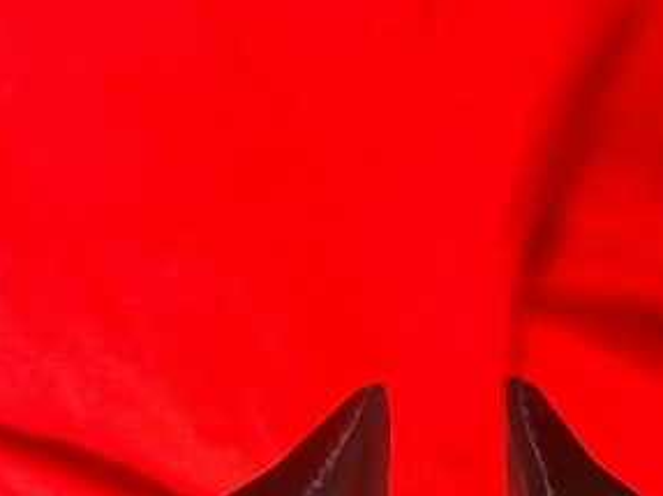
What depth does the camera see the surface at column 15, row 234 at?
Depth: 25.1 centimetres.
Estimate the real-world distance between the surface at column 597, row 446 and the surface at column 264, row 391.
Estimated: 9.2 centimetres.
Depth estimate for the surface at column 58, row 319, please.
Close to 27.0 centimetres.
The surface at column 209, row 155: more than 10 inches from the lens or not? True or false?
false
